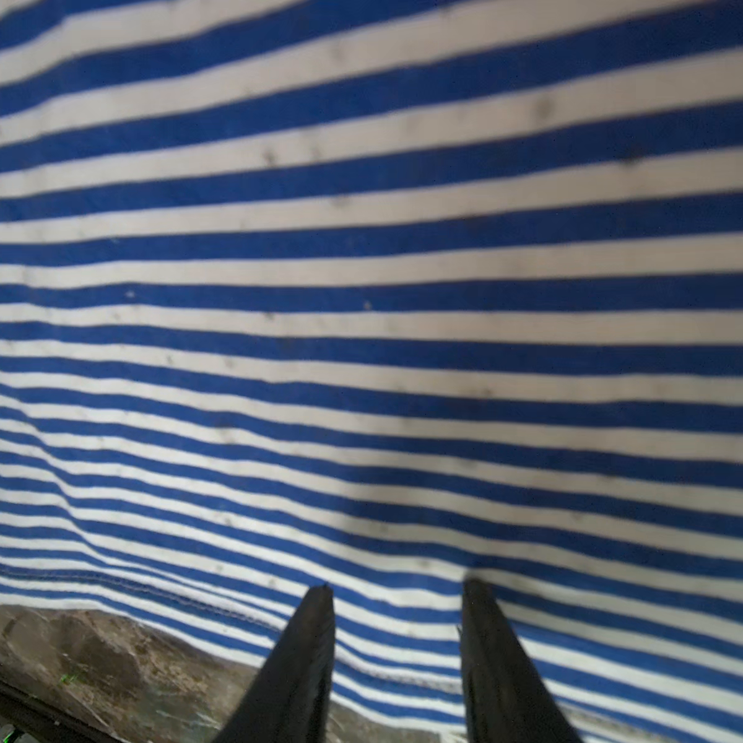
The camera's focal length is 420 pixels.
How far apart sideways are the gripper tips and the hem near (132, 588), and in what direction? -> Left: 10 cm
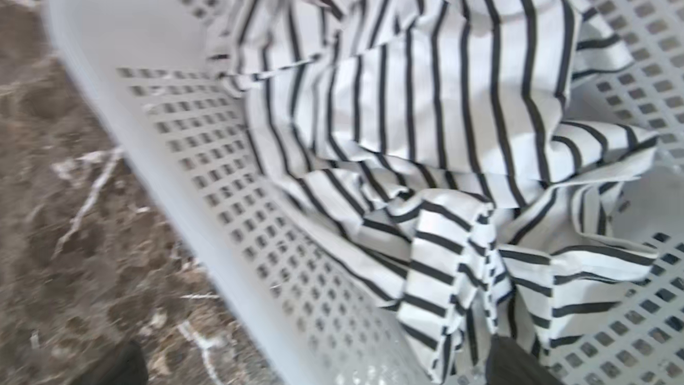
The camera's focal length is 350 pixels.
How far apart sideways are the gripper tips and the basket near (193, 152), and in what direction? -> Left: 6 cm
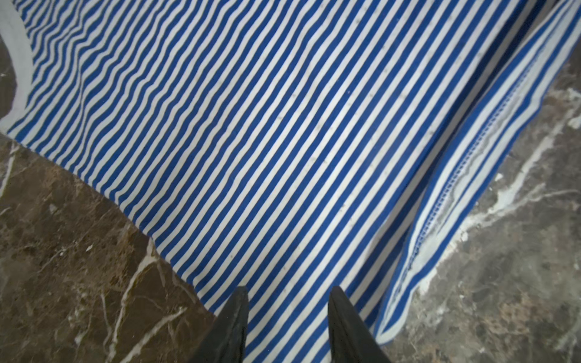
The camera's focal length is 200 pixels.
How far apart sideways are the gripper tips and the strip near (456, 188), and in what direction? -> Right: 10 cm
